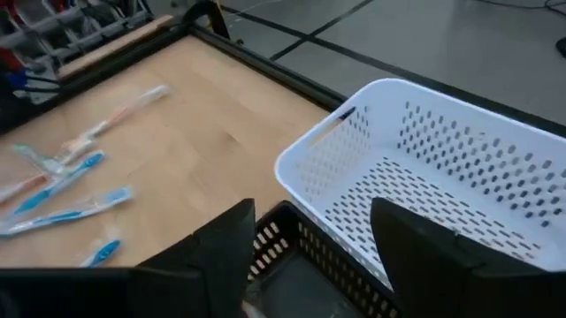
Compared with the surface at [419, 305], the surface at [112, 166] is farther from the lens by 12.7 inches.
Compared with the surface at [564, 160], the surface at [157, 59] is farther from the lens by 15.8 inches.
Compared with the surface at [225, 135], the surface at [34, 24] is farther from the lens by 48.9 inches.
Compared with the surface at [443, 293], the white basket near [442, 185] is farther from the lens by 8.0 inches.
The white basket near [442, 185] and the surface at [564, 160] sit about 3.7 inches from each other.
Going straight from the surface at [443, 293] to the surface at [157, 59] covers 25.4 inches.
